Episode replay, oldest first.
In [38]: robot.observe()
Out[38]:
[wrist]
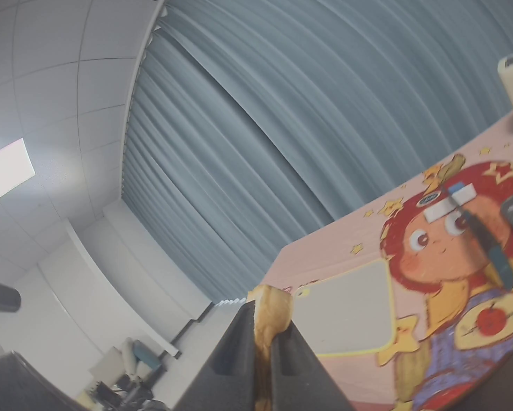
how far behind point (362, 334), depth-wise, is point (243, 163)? around 113.4 centimetres
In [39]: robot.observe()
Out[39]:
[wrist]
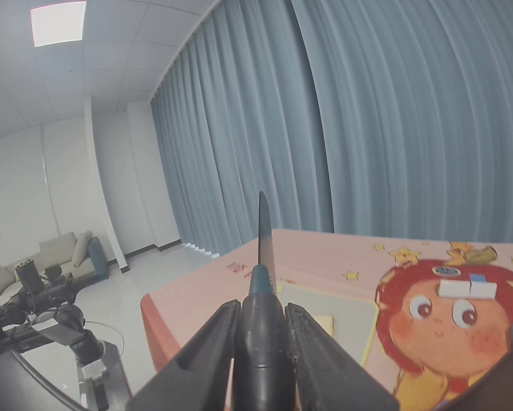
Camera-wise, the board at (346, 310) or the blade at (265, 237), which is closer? the blade
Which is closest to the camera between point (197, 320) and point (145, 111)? point (197, 320)
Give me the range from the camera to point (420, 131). around 64.0 centimetres
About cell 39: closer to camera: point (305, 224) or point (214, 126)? point (305, 224)
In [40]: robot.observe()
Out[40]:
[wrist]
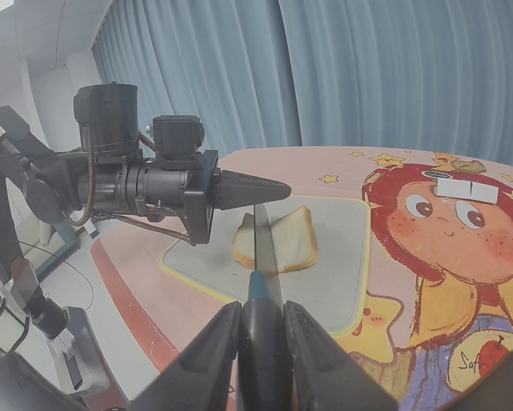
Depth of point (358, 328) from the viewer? around 10.9 centimetres
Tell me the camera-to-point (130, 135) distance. around 13.4 centimetres
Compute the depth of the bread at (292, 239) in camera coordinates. around 18.7 centimetres
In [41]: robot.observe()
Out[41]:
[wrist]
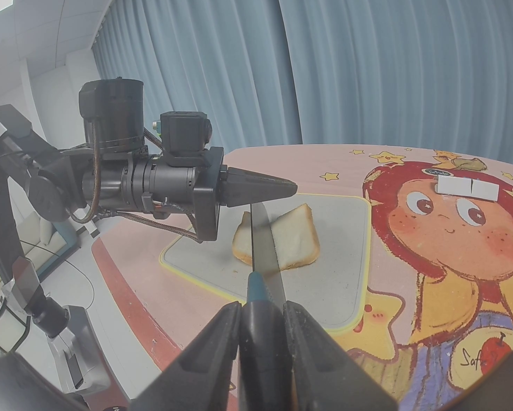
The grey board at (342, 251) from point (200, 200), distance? around 14.4 centimetres
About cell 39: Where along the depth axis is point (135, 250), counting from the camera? around 307.3 centimetres
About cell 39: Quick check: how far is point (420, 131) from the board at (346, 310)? around 91.2 centimetres
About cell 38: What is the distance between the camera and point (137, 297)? around 274.7 centimetres
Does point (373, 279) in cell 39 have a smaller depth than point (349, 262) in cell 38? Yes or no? yes
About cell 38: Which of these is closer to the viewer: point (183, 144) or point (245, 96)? point (245, 96)
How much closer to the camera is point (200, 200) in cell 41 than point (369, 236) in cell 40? 5.8 centimetres
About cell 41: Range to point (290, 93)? around 90.6 centimetres
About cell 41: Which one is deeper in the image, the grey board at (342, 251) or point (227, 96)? point (227, 96)
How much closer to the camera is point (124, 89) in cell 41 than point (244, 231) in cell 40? 9.1 centimetres
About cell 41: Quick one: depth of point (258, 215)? around 20.3 centimetres
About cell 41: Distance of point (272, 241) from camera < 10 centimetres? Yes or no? no
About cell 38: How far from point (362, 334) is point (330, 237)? around 38.8 centimetres
